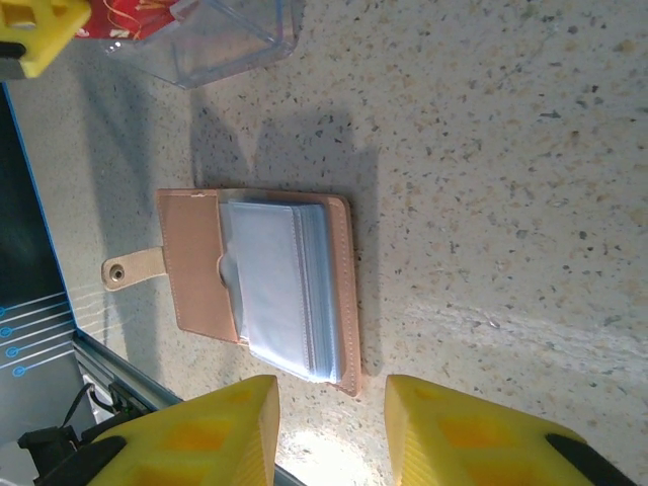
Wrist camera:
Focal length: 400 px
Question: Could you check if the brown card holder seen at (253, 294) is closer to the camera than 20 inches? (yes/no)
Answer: Yes

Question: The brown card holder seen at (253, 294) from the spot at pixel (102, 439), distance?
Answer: About 6.5 inches

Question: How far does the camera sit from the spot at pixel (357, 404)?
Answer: About 8.4 inches

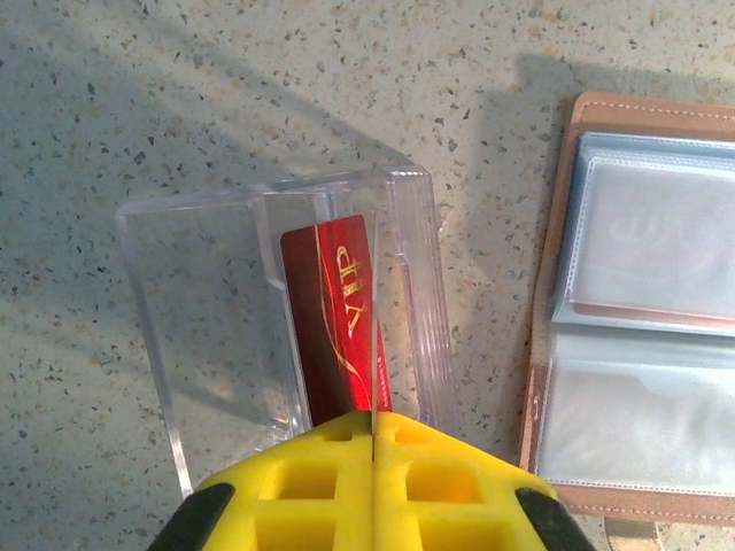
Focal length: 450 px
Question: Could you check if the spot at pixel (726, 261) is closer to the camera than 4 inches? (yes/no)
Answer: No

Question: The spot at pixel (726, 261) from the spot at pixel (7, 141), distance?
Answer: About 10.3 inches

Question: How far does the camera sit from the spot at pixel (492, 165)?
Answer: About 6.5 inches

